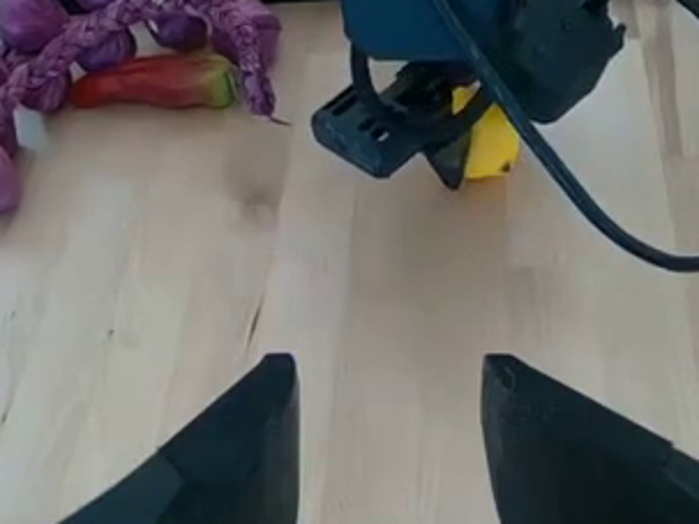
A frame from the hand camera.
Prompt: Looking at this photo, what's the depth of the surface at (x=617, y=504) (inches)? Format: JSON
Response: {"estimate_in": 2.8}

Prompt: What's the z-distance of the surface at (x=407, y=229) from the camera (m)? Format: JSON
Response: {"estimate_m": 0.457}

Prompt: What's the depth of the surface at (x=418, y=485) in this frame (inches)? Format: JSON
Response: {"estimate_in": 14.6}

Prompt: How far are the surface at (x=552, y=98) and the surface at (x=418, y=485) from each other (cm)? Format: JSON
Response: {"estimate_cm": 19.8}

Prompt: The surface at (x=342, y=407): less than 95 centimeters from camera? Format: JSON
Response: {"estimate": true}

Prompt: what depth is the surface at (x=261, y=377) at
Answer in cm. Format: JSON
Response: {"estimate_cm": 9.4}

